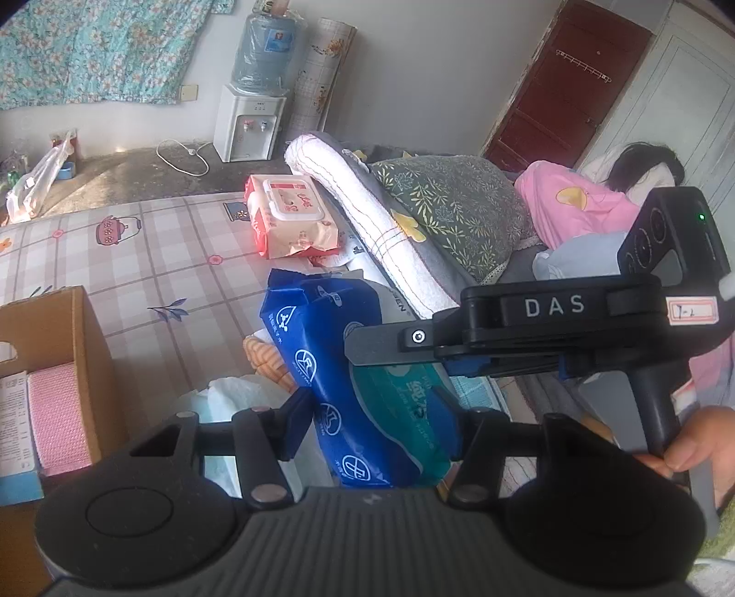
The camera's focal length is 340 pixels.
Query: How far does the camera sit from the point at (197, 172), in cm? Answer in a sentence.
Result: From where the picture was taken, the point at (197, 172) is about 135.9cm away.
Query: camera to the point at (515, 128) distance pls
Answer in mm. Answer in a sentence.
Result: The camera is separated from the point at (515, 128) by 2383mm.
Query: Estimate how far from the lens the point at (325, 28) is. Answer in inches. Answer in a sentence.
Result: Relative to the camera, the point at (325, 28) sits at a depth of 47.9in.
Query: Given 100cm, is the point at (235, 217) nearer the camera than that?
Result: yes
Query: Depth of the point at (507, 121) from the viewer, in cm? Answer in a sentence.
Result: Measured from the camera, the point at (507, 121) is 242.2cm away.
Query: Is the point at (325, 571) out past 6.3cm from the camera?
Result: no
